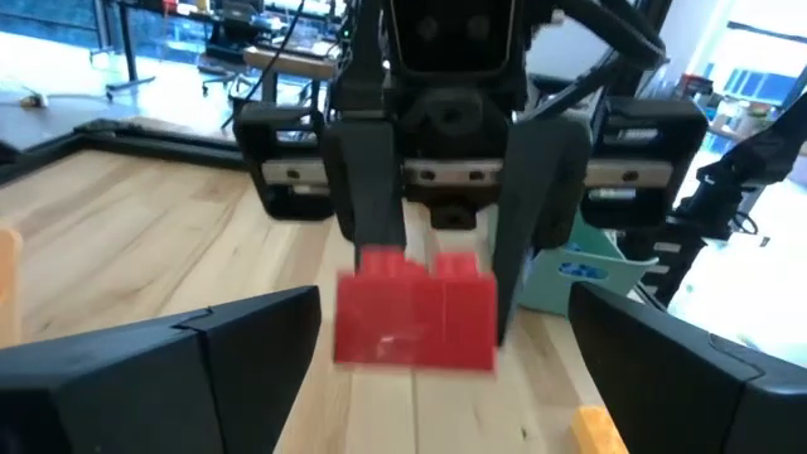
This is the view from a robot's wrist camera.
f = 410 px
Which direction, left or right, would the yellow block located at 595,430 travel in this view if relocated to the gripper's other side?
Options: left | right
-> left
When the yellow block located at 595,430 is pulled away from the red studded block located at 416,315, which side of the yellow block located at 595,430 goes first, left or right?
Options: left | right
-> right
